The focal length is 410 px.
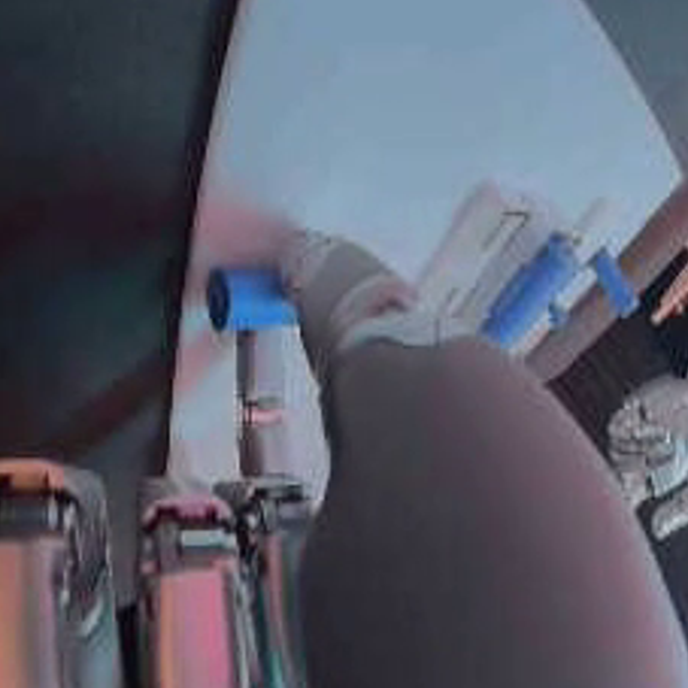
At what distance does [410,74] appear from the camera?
10.5cm

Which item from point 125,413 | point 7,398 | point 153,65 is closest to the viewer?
point 153,65

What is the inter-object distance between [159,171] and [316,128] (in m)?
0.040

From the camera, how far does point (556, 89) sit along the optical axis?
137mm

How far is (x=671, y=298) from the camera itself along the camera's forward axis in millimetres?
1456

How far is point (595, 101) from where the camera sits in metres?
0.154

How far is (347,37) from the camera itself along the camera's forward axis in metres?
0.089

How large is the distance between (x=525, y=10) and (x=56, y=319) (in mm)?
151

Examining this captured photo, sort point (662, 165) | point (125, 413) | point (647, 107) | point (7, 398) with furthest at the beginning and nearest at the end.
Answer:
point (662, 165), point (647, 107), point (125, 413), point (7, 398)

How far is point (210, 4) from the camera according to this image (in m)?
0.072

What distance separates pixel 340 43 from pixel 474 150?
0.229 feet

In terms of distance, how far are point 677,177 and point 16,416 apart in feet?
1.503

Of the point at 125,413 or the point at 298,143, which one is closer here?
the point at 298,143

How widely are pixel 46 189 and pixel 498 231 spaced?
15.4 centimetres

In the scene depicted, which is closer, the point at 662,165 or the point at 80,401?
the point at 80,401

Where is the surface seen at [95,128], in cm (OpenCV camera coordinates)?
(-5.1, -3.8, 7.4)

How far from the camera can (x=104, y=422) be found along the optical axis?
13.3 centimetres

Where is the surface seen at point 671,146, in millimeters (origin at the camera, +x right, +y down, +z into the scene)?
(233, -126, 235)

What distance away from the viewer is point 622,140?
0.192m

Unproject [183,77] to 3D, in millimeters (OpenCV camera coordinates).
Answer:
(-34, -47, 79)

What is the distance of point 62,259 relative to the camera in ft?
0.286

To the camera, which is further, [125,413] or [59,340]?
[125,413]

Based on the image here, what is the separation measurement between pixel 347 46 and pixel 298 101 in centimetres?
1.5
